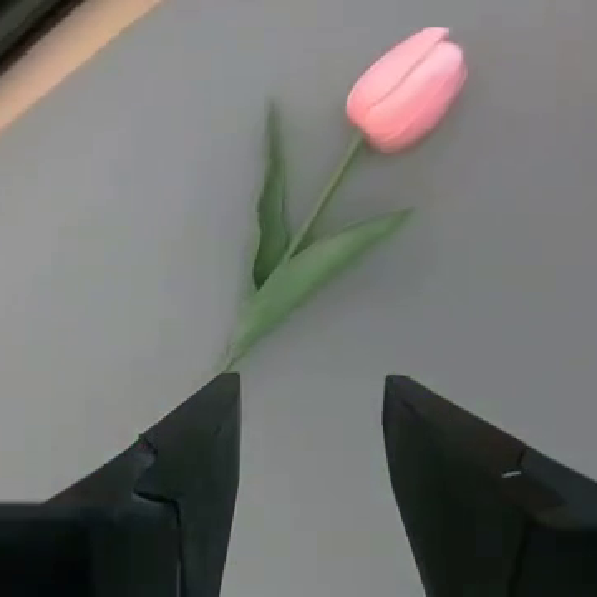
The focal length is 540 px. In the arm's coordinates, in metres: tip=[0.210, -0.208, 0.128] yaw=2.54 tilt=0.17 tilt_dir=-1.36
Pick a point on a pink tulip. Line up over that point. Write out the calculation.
Pink tulip: at (407, 87)
Spot straight below the gripper: (327, 275)
Error right in the image: about 0.026 m
Error up in the image: about 0.073 m
Image right, in the arm's axes = (cos(yaw), sin(yaw)) = (cos(2.54), sin(2.54)) = (-0.824, 0.566)
Image up, in the arm's axes = (-sin(yaw), cos(yaw)) = (-0.566, -0.824)
Move = error right * image right + error up * image up = 0.026 * (-0.824, 0.566) + 0.073 * (-0.566, -0.824) = (-0.063, -0.045) m
New position = tip + move = (0.210, -0.208) + (-0.063, -0.045) = (0.147, -0.253) m
Distance to move = sqrt((-0.063)^2 + (-0.045)^2) = 0.077 m
Lined up before the move (within 0.02 m)? 0.077 >= 0.02, so no
